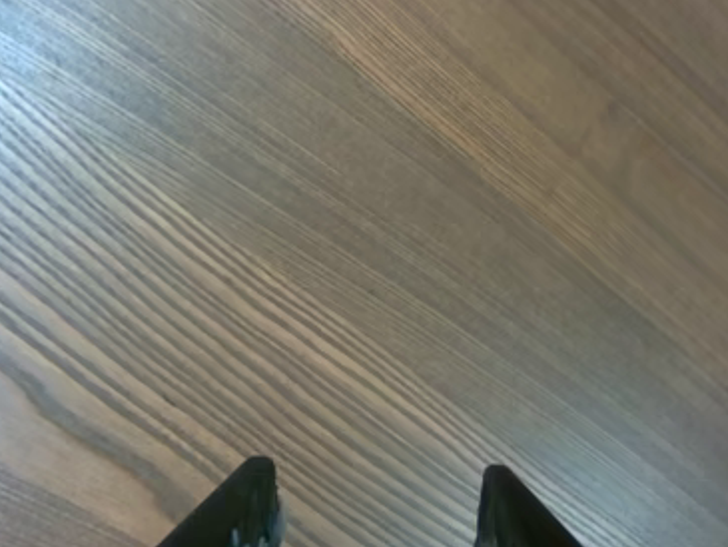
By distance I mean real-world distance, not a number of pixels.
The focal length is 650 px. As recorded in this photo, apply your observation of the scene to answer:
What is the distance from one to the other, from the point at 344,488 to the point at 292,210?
0.512 feet

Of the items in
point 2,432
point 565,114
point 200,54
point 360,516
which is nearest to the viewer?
point 2,432

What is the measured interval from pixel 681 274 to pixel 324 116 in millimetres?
263

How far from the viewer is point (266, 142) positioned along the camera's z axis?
13.79 inches

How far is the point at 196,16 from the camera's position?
340 mm

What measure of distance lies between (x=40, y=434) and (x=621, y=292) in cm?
34.5

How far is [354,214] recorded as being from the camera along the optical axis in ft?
1.195

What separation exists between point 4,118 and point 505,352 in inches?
11.66

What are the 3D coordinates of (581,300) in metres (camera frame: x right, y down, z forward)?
(0.139, 0.017, 0.408)

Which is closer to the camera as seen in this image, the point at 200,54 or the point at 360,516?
the point at 200,54

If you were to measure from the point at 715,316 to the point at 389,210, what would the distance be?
24.8 centimetres

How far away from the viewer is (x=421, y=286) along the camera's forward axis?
1.233 feet

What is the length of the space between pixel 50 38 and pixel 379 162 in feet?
0.585

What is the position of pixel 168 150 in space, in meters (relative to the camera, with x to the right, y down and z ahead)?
(-0.100, -0.063, 0.335)

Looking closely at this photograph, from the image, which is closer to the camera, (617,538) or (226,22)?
(226,22)

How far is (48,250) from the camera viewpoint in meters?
0.319

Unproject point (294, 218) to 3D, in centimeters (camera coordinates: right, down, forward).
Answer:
(-3.8, -3.0, 35.4)

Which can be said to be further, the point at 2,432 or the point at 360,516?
the point at 360,516

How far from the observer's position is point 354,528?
36.3 centimetres

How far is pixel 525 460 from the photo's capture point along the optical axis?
39.5 centimetres

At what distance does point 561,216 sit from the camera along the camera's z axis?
40.4 cm

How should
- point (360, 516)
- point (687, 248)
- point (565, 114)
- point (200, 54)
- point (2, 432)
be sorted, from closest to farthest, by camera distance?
point (2, 432)
point (200, 54)
point (360, 516)
point (565, 114)
point (687, 248)

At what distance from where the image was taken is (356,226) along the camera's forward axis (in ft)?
1.197
